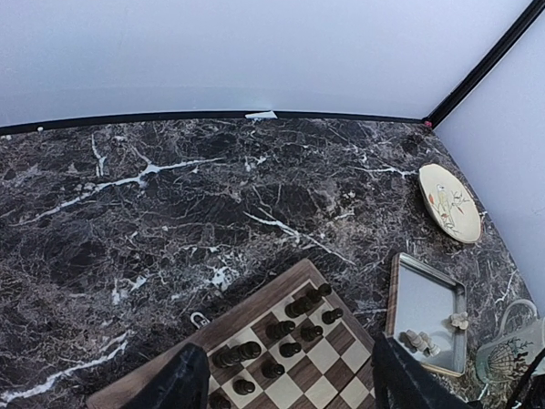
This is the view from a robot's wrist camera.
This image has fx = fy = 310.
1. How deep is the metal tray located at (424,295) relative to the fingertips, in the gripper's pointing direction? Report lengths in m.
0.280 metres
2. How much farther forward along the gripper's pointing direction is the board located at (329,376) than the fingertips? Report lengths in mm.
124 millimetres
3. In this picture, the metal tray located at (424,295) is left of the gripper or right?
Right
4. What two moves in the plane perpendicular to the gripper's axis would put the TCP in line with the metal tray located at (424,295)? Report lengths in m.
0.220 metres right; 0.246 metres down
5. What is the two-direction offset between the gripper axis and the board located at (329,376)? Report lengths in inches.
1.8 inches right; 8.3 inches down
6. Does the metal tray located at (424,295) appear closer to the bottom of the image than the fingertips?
No
